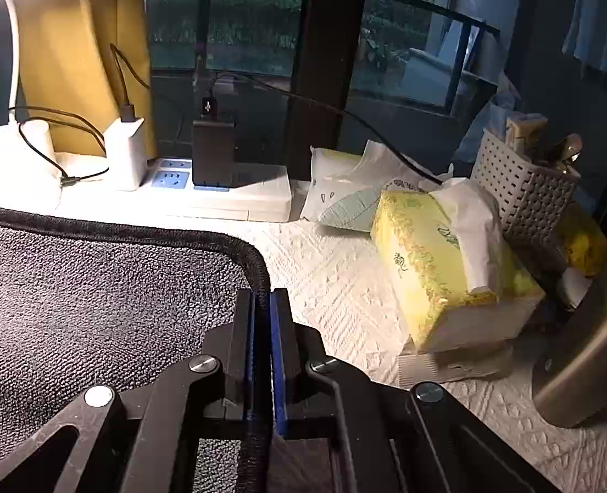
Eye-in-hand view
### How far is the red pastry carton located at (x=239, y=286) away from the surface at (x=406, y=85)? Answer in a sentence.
I don't see the red pastry carton anywhere in the frame.

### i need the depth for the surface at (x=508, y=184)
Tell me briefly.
Around 11.2 inches.

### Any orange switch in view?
nope

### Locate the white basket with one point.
(x=529, y=185)

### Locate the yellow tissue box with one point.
(x=446, y=267)

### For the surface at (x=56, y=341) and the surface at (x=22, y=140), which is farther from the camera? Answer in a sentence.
The surface at (x=22, y=140) is farther.

